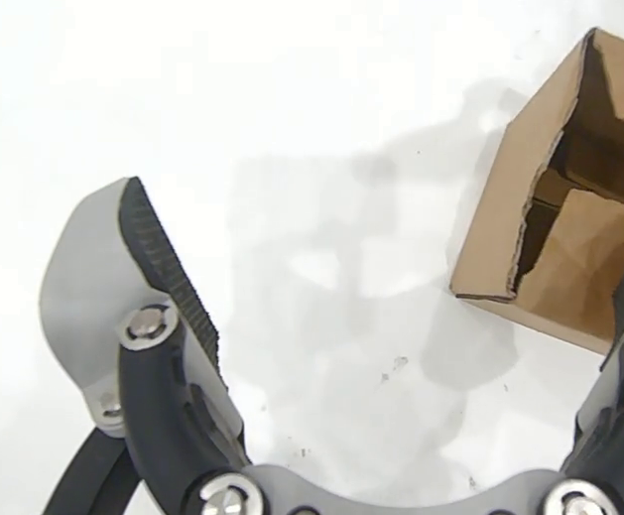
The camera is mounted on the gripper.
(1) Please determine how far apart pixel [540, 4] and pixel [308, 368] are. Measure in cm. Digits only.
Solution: 19.5
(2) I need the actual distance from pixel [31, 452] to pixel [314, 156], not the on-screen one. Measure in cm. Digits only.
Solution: 16.2
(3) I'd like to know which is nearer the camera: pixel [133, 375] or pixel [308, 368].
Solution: pixel [133, 375]
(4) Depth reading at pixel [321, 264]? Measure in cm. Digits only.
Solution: 20.1
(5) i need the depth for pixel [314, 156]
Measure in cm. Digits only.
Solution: 20.4
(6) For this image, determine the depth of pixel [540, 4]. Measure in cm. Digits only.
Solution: 19.7
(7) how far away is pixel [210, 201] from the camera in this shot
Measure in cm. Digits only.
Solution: 20.8
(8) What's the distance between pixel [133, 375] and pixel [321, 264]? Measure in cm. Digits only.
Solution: 12.7
